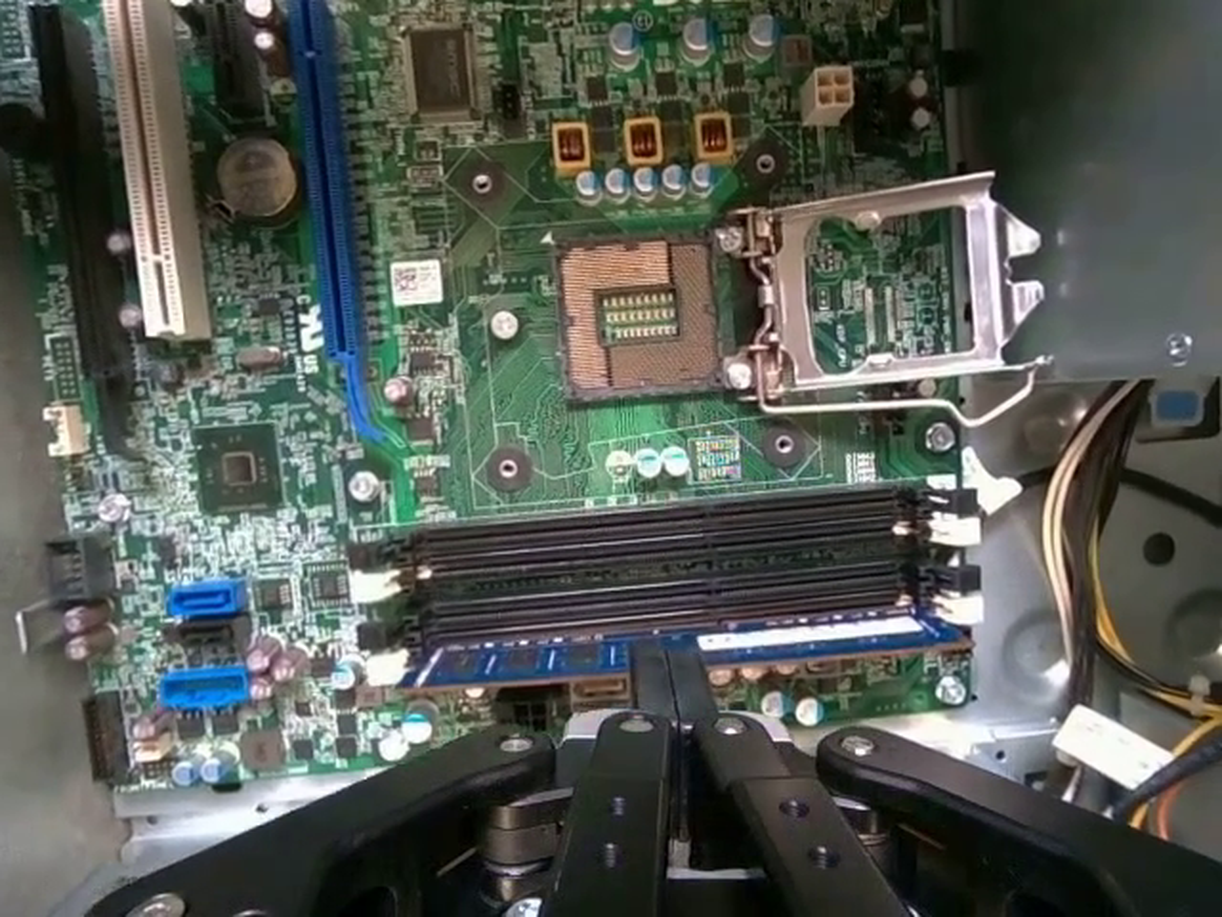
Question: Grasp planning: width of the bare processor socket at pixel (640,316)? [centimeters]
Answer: 3.9cm

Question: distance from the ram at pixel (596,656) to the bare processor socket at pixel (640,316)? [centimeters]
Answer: 8.8cm

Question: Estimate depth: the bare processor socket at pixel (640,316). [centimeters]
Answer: 19.9cm

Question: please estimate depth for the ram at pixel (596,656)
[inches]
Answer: 7.4in

